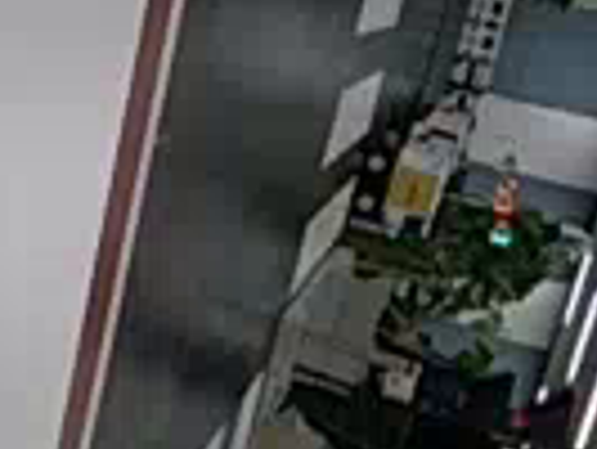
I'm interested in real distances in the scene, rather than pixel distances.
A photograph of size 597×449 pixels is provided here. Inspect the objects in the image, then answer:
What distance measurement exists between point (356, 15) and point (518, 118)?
6792 mm

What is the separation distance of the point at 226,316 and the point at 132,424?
120.0 cm

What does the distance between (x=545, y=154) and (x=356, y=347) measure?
195.75 inches

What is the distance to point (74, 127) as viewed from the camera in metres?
0.48

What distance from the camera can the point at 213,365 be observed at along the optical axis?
5.15 metres

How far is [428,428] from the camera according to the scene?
659.4 centimetres

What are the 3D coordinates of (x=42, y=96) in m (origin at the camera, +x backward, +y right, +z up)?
(-0.432, -0.116, 0.058)

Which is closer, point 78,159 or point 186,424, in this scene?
point 78,159

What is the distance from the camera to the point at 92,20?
0.46 m

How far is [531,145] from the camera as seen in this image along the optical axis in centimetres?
1280.1

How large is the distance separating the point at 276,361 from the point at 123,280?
3.69 meters

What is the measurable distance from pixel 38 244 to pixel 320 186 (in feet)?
20.90

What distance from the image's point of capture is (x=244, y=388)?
6.16 metres

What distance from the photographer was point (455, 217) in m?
9.87

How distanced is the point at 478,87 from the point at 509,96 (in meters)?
0.38

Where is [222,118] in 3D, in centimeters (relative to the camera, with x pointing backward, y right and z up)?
(-398.3, -31.4, 42.7)

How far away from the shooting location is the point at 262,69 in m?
4.40

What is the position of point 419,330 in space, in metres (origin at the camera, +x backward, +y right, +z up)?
(-9.759, 1.046, -0.963)

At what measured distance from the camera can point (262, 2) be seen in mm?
4091
